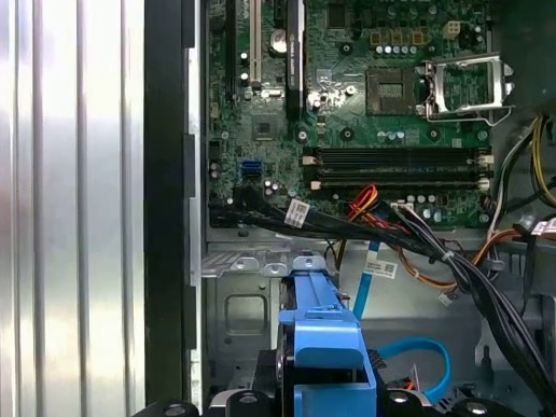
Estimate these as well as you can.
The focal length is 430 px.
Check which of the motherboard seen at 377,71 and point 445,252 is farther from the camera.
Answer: the motherboard seen at 377,71
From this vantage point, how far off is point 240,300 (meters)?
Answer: 0.381 m
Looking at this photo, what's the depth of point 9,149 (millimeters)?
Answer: 389 mm
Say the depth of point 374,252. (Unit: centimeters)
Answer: 32.4 cm
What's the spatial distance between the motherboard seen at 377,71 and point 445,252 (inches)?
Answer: 6.6 in
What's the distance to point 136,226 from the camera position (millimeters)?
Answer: 388 mm
